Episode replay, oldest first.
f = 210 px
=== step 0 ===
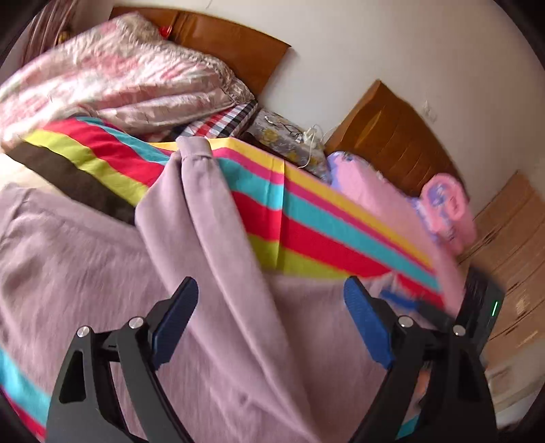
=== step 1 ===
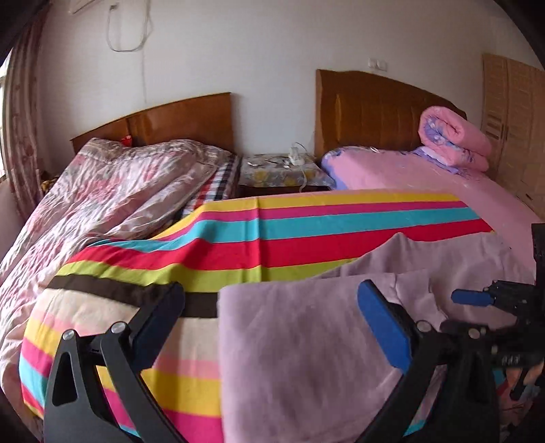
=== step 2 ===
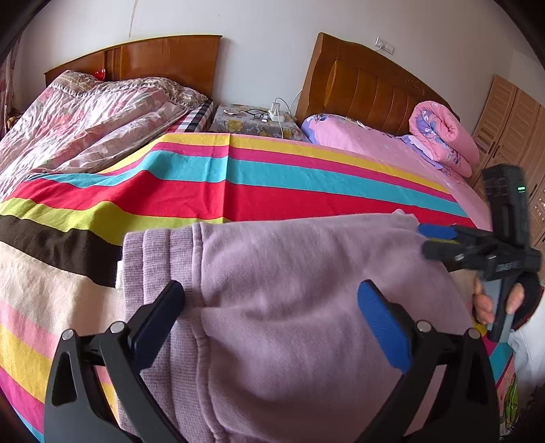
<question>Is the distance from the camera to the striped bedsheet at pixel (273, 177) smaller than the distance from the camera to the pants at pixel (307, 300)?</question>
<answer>No</answer>
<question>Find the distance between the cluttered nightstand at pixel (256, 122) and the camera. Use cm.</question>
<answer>~104.1 centimetres</answer>
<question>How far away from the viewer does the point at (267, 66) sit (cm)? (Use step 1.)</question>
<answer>~116.3 centimetres</answer>
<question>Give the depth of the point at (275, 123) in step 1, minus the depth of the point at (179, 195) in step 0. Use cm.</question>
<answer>119.2 centimetres</answer>
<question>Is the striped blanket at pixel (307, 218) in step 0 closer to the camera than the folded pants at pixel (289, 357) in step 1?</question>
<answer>No</answer>
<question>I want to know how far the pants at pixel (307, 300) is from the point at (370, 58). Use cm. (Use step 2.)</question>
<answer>~164.0 centimetres</answer>
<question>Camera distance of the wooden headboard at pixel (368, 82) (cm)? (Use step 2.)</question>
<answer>~110.8 centimetres</answer>
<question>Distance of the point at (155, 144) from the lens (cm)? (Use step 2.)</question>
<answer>~29.1 centimetres</answer>
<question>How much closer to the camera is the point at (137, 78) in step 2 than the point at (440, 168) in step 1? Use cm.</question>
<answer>21.9 centimetres</answer>
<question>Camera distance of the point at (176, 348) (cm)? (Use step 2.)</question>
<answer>~8.3 centimetres</answer>
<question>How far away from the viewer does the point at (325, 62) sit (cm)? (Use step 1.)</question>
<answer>~116.0 centimetres</answer>
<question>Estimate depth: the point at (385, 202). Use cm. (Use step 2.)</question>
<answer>~31.1 centimetres</answer>
